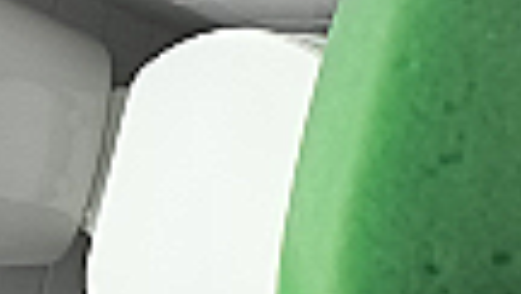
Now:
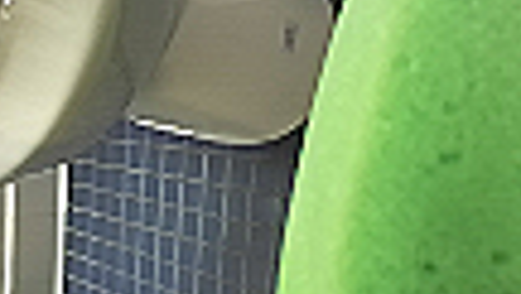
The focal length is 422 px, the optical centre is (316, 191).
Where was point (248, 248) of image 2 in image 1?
out of view
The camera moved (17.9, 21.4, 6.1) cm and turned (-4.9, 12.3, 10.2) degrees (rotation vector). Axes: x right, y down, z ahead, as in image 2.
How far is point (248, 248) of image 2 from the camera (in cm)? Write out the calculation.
Same point in image 1: out of view, so can't triangulate
Estimated depth ≈ 66.4 cm
